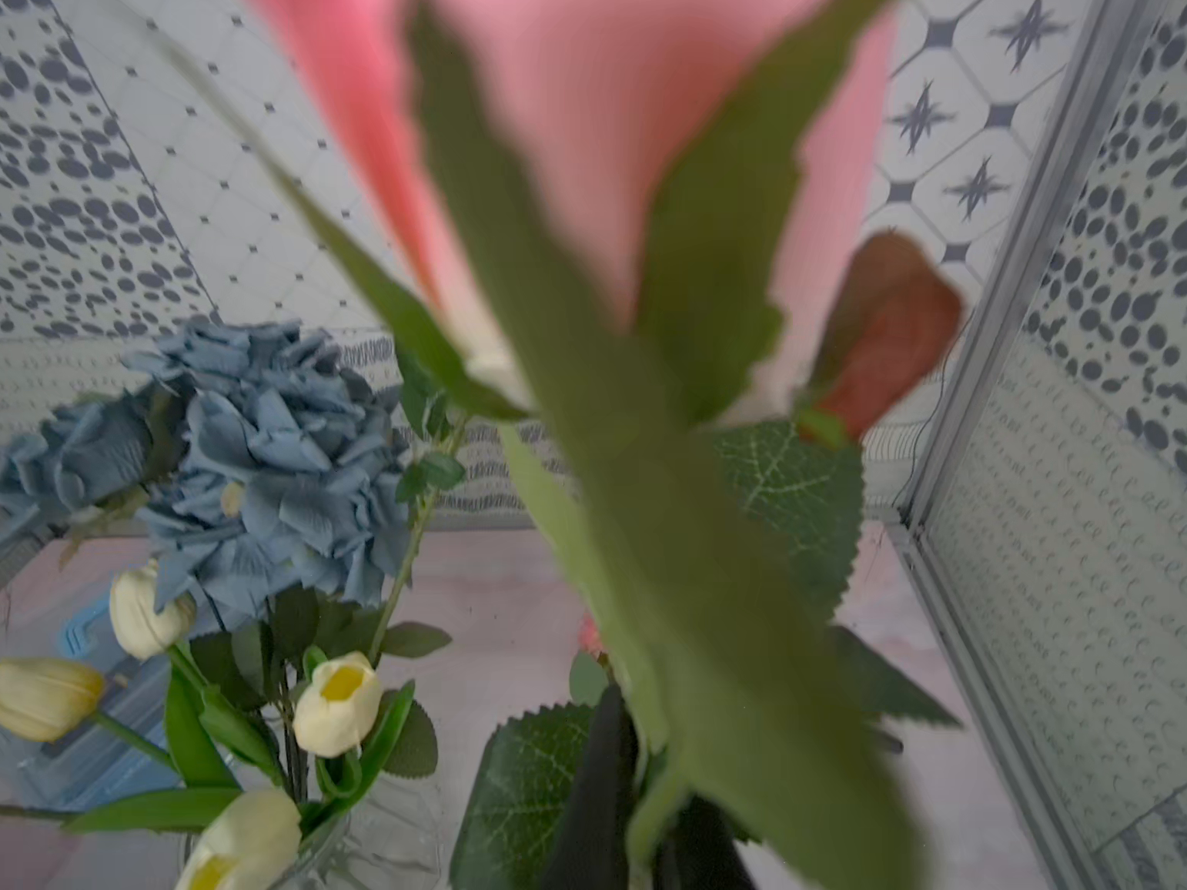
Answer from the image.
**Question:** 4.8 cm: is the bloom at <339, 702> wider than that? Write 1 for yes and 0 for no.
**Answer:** 0

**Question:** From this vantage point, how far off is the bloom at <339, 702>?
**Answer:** The depth is 21.1 cm.

